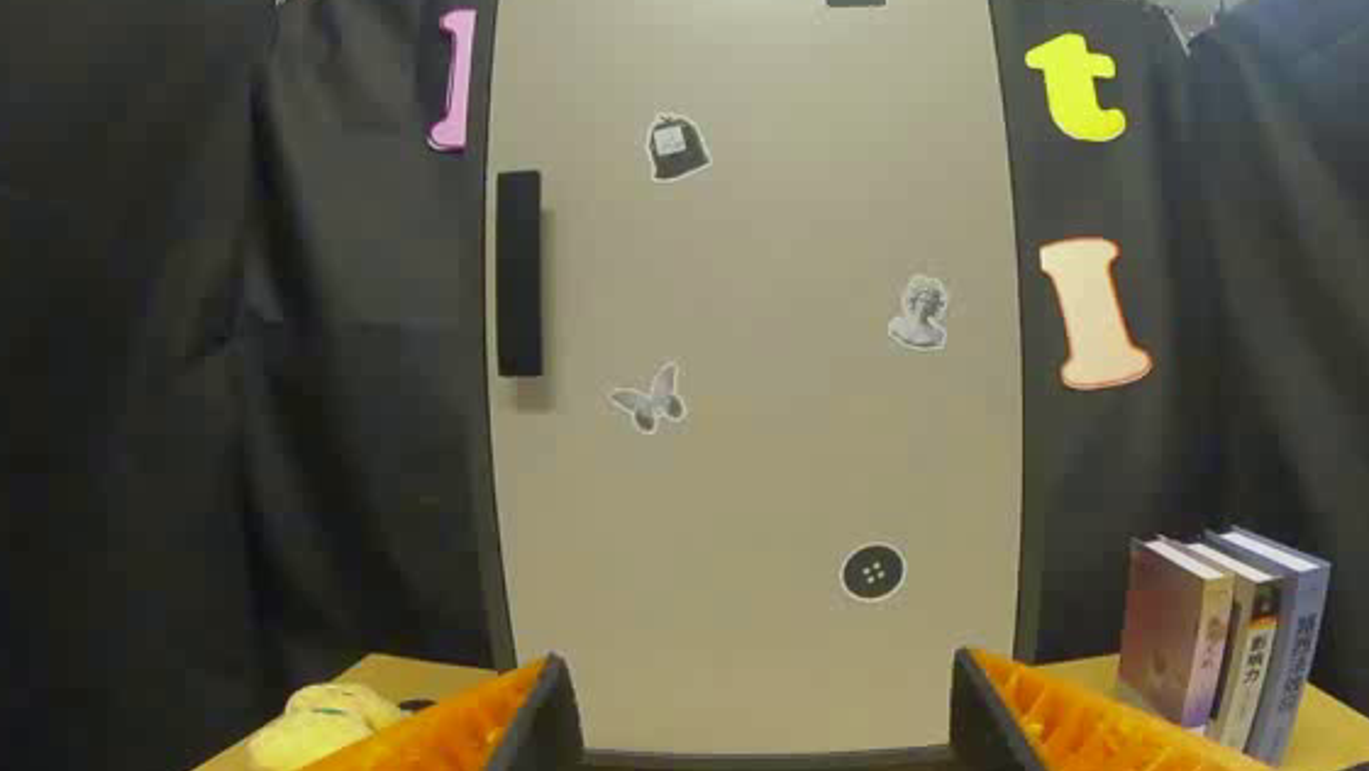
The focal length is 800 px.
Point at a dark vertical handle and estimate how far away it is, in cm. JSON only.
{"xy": [521, 274], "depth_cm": 47.5}
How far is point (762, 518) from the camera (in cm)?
49.6
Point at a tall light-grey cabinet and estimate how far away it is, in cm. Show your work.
Position in the image: (755, 301)
Edge pixels: (483, 303), (1022, 282)
Size in pixels = sqrt((1022 - 483)^2 + (303 - 282)^2) = 539 px
Physical size ≈ 33.9 cm
Depth = focal length * physical size / size in pixels = 800 * 33.9 / 539 = 50.3 cm
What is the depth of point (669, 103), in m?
0.499
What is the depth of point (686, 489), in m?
0.497
